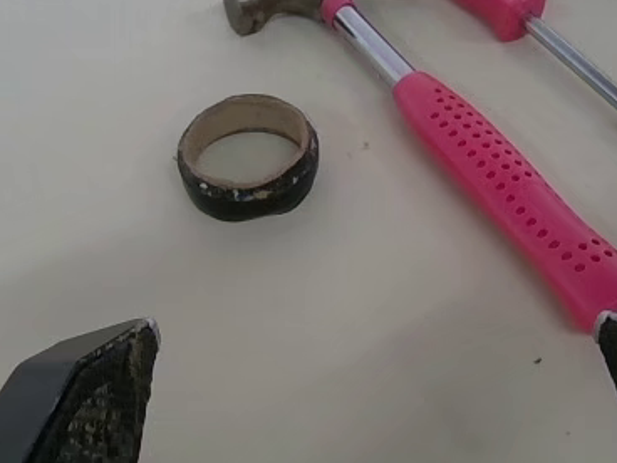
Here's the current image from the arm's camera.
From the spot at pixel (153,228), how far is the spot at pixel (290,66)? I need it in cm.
7.9
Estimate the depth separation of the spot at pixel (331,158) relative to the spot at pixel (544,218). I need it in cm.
3.2
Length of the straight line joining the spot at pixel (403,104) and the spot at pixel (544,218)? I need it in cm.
6.0
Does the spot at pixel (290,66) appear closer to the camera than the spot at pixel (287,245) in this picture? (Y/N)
N
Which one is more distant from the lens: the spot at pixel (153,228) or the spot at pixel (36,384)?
spot at pixel (153,228)
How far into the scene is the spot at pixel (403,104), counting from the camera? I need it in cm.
20.6
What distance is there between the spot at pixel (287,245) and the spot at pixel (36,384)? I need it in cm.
11.0
